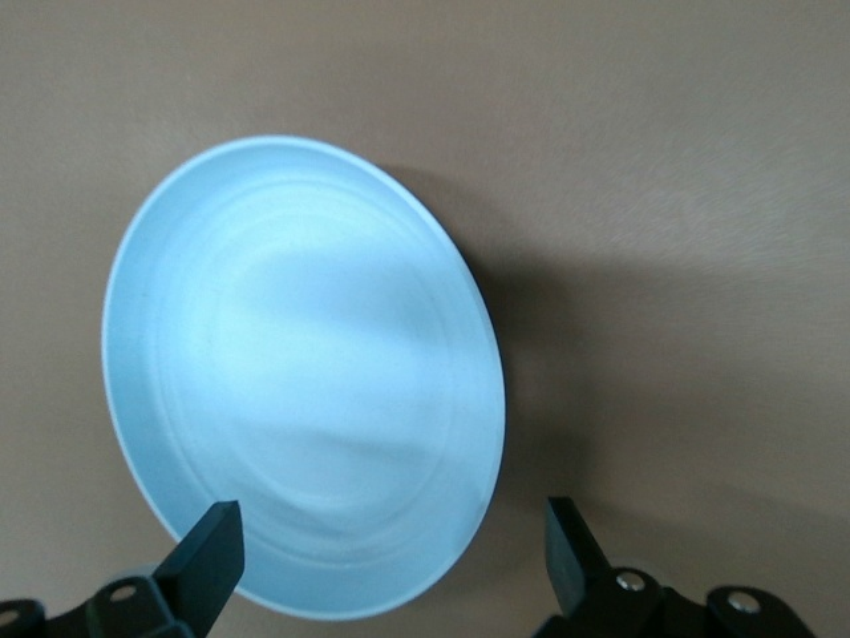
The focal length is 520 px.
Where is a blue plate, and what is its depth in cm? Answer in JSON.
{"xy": [302, 368], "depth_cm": 23.5}
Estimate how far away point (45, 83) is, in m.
0.274
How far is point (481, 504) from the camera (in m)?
0.190
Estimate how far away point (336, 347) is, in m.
0.228
